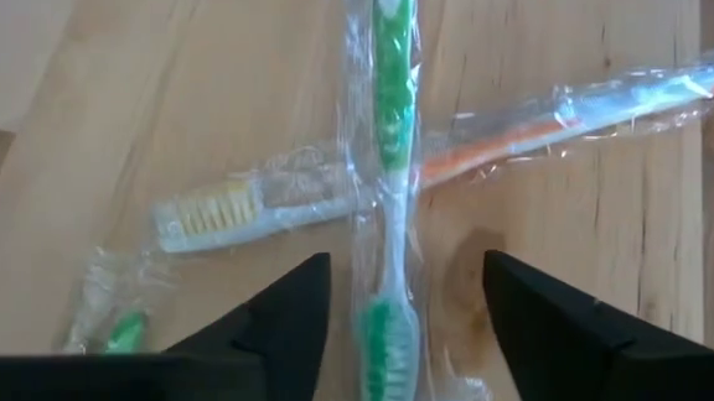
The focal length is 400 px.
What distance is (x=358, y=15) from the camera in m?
0.145

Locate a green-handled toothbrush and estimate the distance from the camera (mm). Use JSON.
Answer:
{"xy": [391, 186], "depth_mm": 122}

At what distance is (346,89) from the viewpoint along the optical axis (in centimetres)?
13.7

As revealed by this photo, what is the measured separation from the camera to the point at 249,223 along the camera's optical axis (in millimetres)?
127

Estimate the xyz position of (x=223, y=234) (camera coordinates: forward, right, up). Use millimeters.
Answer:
(127, -41, -11)

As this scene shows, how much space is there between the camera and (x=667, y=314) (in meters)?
0.112

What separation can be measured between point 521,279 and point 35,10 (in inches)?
7.56

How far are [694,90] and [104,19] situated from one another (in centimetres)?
21.1

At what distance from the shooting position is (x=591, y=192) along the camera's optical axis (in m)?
0.123

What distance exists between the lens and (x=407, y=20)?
0.130m

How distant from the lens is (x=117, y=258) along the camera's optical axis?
12.8 cm

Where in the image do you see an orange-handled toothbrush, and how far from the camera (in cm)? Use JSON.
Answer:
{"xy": [497, 144], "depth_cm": 12.7}

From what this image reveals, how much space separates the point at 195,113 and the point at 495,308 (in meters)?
0.113

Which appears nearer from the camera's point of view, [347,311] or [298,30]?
[347,311]

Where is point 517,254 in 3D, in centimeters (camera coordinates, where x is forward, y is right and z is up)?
(11.9, 4.9, -1.6)

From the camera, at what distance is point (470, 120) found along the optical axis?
0.430 feet

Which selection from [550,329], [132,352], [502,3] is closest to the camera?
[550,329]

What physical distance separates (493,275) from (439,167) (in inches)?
1.69

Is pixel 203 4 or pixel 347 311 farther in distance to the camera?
pixel 203 4
